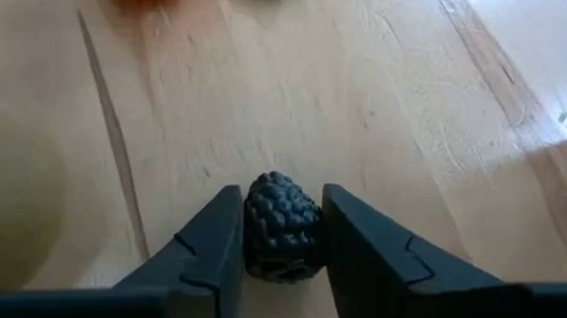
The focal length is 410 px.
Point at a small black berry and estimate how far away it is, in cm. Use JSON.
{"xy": [283, 222], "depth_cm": 9.5}
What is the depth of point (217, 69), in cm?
12.3
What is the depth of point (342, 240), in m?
0.08
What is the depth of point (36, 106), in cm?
11.3
